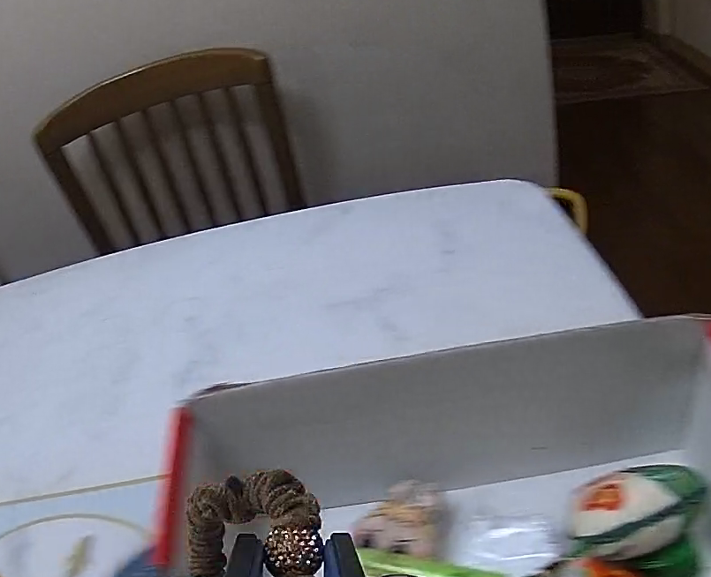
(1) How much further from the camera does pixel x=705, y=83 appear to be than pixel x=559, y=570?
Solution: 208 centimeters.
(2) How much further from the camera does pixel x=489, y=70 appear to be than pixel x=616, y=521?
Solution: 100 centimeters.
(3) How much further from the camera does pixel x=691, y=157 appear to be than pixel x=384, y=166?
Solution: 61 centimeters.
